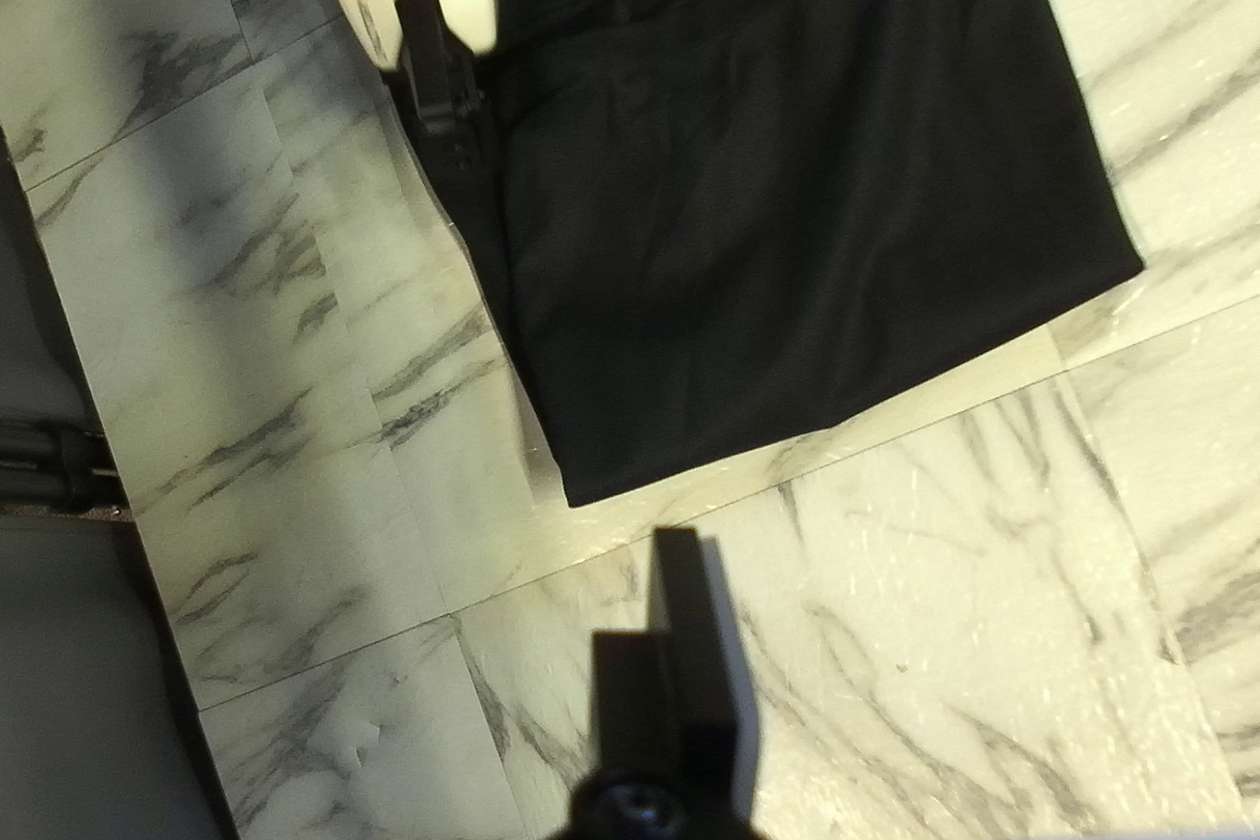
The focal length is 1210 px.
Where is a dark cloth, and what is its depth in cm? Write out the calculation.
Location: (784, 204)
Opposite edges: (473, 260), (1063, 50)
Span in pixels = √((1063 - 473)² + (260 - 50)²) = 626 px
Physical span ≈ 27.5 cm
Depth = focal length · physical span / span in pixels = 1210 · 27.5 / 626 = 53.2 cm
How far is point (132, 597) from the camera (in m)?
0.665
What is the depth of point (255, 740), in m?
0.642
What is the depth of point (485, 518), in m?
0.601
